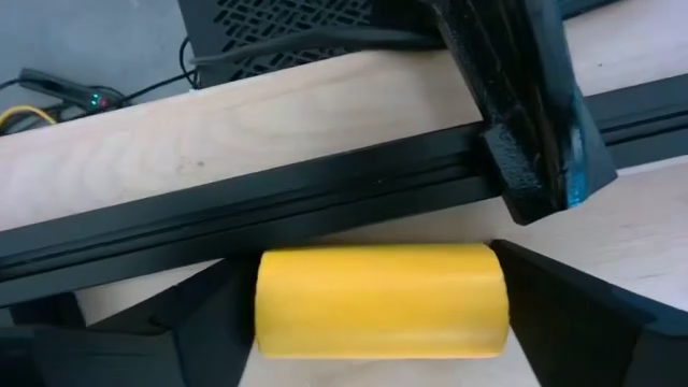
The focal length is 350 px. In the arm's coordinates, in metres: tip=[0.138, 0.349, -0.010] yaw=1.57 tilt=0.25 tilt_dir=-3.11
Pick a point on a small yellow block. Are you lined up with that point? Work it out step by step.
Small yellow block: at (371, 301)
Where the gripper would land: (379, 257)
Offset right in the image ~ -0.004 m
Offset up in the image ~ -0.002 m
Image right, in the arm's axes = (cos(yaw), sin(yaw)) = (cos(1.57), sin(1.57)) = (0.001, 1.000)
Image up, in the arm's axes = (-sin(yaw), cos(yaw)) = (-1.000, 0.001)
Move = offset right * image right + offset up * image up = -0.004 * (0.001, 1.000) + (-0.002) * (-1.000, 0.001) = (0.002, -0.004) m
New position = tip + move = (0.138, 0.349) + (0.002, -0.004) = (0.140, 0.345) m
Distance to move = sqrt(0.002**2 + (-0.004)**2) = 0.004 m
Lined up (within 0.02 m)? 0.004 < 0.02, so yes
